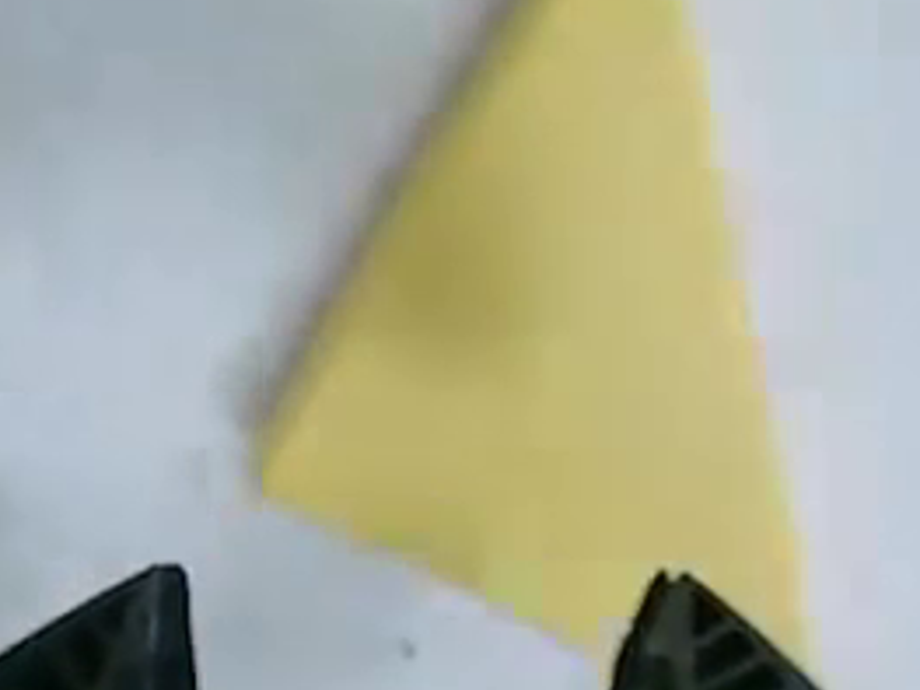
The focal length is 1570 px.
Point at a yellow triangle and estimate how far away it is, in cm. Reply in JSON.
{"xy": [522, 404], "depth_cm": 15.6}
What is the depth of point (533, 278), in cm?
14.9
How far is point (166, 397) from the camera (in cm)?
15.7
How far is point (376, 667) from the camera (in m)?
0.17
